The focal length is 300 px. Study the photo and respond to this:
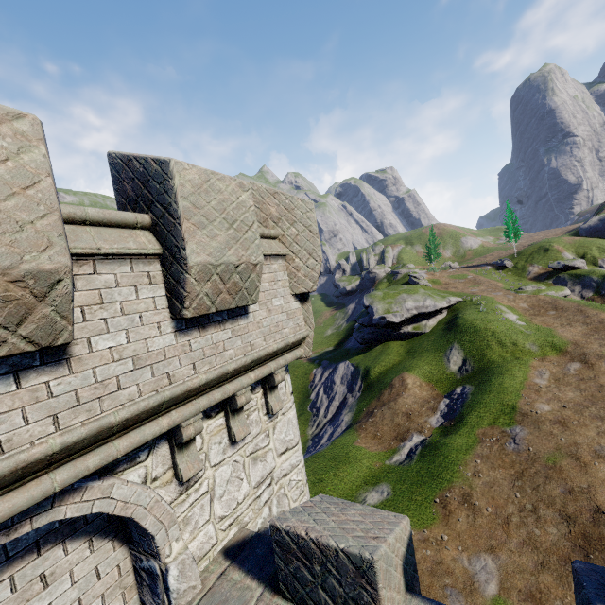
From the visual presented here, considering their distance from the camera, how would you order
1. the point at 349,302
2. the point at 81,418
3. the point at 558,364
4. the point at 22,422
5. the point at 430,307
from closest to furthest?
the point at 22,422 < the point at 81,418 < the point at 558,364 < the point at 430,307 < the point at 349,302

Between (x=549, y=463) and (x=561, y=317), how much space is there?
2267cm

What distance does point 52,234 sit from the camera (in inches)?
91.7

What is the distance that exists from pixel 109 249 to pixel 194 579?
426 centimetres

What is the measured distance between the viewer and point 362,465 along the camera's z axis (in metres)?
25.5

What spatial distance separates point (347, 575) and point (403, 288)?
153 feet

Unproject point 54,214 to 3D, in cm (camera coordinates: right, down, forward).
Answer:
(-193, -69, 235)

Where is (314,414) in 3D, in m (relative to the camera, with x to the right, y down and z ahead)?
(1.71, 16.18, 43.69)

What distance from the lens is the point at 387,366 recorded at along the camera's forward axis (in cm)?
3934

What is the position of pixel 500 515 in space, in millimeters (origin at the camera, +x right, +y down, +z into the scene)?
(11293, 12156, 17250)

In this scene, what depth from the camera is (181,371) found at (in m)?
3.74

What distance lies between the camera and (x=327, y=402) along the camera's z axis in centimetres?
4344

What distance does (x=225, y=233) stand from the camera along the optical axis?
3910mm

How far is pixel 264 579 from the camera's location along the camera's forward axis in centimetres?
398

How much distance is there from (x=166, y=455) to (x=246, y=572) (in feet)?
6.40

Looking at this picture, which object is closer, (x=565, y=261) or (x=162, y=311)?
(x=162, y=311)

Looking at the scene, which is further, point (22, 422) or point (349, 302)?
point (349, 302)

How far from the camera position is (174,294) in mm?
3598

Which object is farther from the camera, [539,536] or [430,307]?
[430,307]

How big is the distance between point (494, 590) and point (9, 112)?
2203 cm

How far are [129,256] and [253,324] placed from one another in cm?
215

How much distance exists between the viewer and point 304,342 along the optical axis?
634 centimetres

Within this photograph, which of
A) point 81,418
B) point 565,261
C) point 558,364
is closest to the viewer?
point 81,418
